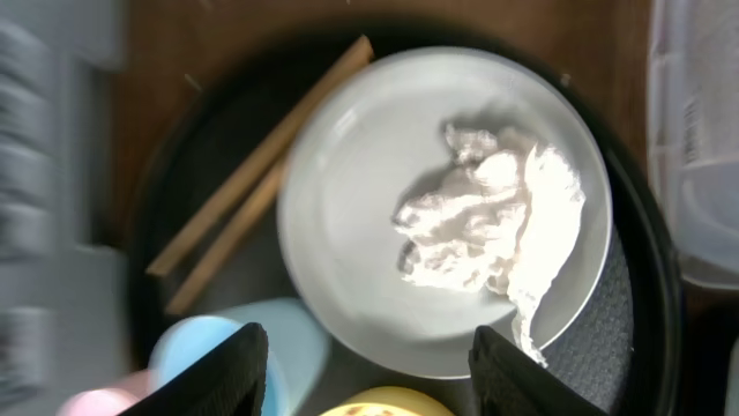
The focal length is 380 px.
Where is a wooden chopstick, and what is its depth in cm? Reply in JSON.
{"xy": [355, 59], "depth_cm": 27.5}
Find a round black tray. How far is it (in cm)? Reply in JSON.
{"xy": [614, 356], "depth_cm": 21.6}
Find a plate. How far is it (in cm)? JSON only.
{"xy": [371, 155], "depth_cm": 27.0}
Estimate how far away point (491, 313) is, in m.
0.24
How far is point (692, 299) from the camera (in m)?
0.20
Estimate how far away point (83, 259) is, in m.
0.30
